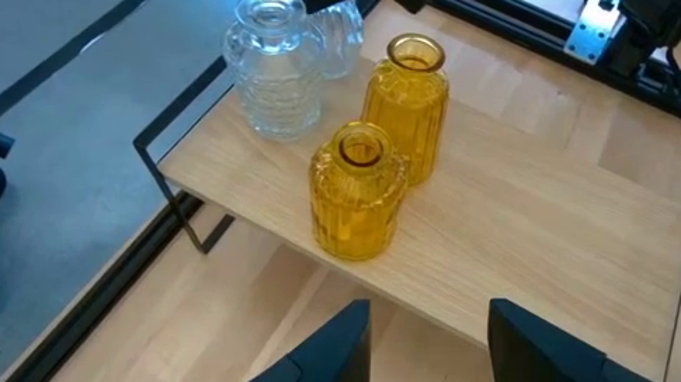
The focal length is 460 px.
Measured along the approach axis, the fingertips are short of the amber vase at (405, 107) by 8.3 inches.
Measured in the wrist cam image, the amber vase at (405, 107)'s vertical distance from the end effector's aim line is 1.4 inches up.
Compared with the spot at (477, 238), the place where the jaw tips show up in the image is lower.
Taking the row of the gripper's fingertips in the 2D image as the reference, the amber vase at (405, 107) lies above it.
